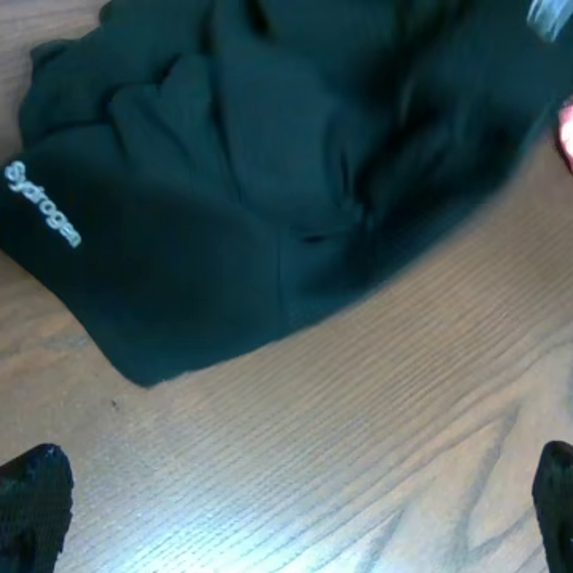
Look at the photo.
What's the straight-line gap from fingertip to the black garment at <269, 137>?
26.8 cm
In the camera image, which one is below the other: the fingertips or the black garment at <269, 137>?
the fingertips
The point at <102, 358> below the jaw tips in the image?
no
